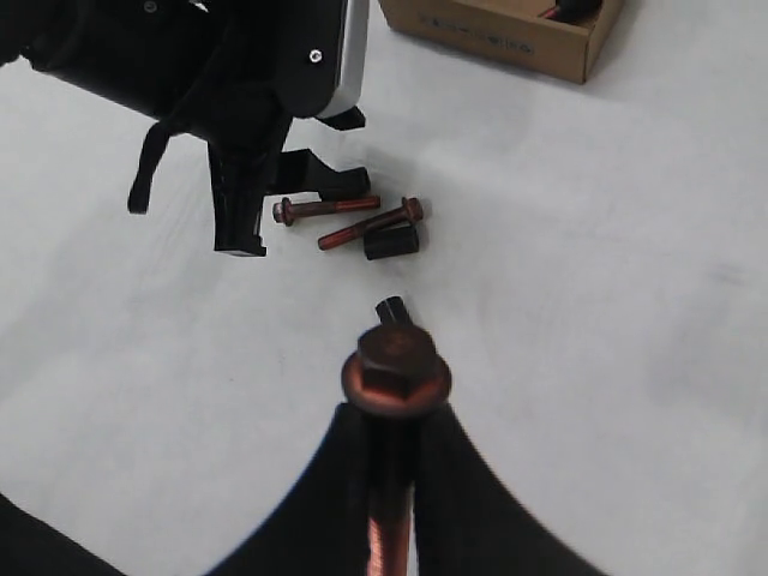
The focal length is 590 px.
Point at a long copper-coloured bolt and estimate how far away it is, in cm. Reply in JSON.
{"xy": [412, 213], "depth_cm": 37.0}
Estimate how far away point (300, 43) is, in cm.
25.3
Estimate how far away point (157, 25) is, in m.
0.240
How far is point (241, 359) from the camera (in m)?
0.389
